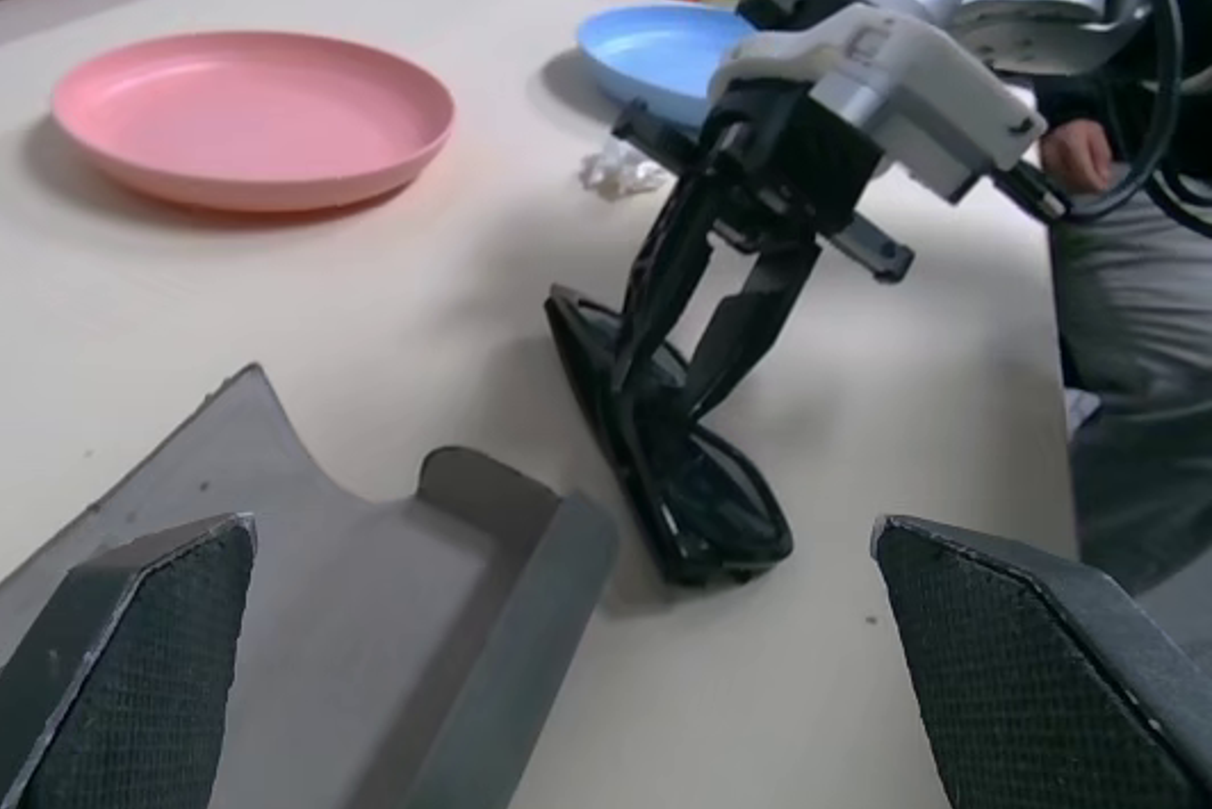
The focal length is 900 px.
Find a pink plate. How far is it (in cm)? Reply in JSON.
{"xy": [242, 121], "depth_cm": 44.9}
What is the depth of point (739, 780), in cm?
20.2
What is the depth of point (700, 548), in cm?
24.3
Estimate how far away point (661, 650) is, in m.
0.23
